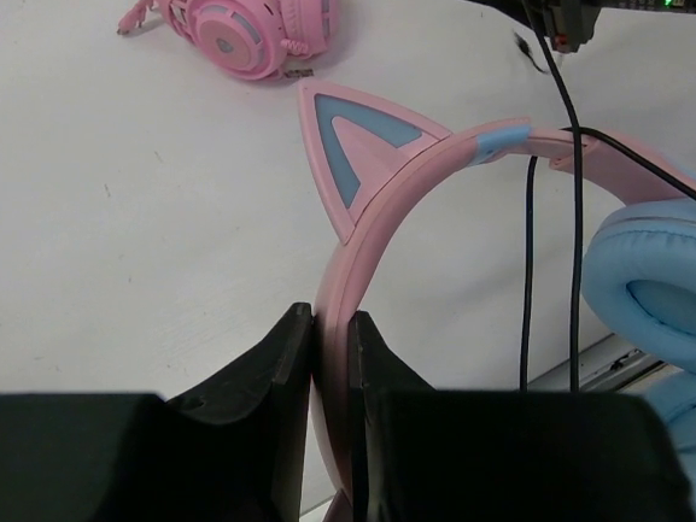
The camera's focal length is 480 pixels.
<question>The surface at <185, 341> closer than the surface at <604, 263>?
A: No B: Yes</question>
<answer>A</answer>
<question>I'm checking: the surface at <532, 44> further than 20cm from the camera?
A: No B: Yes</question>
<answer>B</answer>
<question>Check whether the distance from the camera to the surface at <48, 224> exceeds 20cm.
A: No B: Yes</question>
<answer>B</answer>
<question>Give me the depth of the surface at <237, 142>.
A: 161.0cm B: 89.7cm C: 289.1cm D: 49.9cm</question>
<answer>D</answer>
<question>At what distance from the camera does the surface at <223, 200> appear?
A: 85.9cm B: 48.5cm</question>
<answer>B</answer>
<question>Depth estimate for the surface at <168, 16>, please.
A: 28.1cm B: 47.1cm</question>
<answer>B</answer>
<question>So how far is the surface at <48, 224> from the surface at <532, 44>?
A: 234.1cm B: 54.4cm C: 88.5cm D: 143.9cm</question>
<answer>B</answer>
